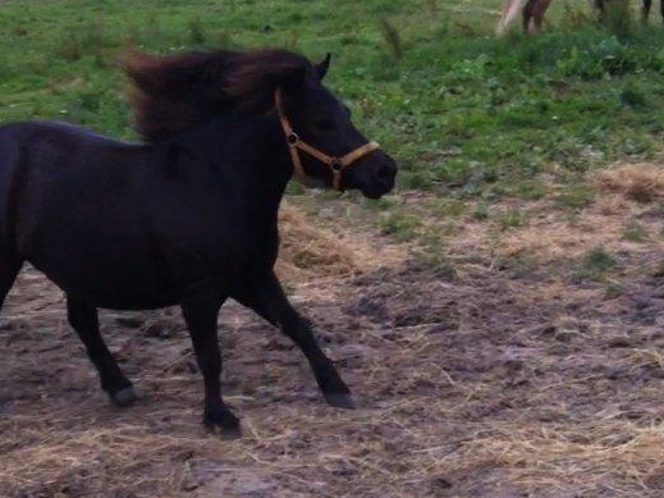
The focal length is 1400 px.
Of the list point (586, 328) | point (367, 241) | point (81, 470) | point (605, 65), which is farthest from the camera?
point (605, 65)

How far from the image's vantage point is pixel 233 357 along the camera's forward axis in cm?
642

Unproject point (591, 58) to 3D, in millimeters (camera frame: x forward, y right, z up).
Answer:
(12335, 2303, 1692)

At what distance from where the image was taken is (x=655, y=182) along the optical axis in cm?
882

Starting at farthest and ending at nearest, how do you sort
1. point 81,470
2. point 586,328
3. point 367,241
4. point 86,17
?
point 86,17, point 367,241, point 586,328, point 81,470

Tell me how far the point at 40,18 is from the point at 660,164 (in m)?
14.2

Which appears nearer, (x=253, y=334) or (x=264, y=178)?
(x=264, y=178)

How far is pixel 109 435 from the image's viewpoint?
5363mm

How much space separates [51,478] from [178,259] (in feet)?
3.26

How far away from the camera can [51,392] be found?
612 cm

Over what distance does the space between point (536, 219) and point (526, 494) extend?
3983 millimetres

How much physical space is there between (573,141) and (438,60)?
341 cm

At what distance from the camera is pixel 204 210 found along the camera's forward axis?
5.46m

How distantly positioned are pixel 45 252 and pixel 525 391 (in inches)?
78.8

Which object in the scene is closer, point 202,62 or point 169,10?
point 202,62

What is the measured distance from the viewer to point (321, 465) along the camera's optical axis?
4988 millimetres

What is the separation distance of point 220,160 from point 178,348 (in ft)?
4.57

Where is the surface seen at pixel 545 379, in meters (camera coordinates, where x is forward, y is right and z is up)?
(5.78, 0.88, -0.54)

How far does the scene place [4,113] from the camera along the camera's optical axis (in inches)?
495

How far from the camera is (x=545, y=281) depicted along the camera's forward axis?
7.21 metres

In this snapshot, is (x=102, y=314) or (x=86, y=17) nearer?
(x=102, y=314)

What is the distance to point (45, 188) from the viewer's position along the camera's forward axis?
5669mm

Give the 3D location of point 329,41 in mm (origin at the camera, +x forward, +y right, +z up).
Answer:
(16503, -30, 2438)
